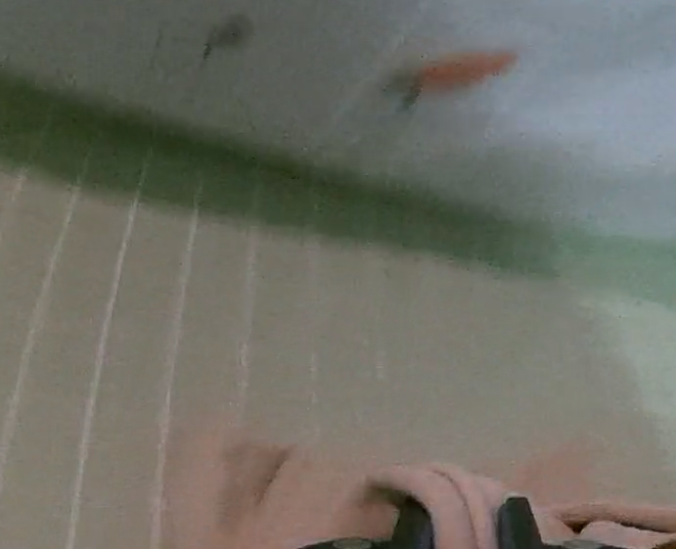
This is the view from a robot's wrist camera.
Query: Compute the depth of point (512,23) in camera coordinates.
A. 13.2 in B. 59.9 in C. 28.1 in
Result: A
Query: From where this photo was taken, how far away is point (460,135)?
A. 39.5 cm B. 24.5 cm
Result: A
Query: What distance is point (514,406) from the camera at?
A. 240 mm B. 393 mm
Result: B
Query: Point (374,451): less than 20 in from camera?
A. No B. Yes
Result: B
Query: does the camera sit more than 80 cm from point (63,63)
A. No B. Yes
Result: A
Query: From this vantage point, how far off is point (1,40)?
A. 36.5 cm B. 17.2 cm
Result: A
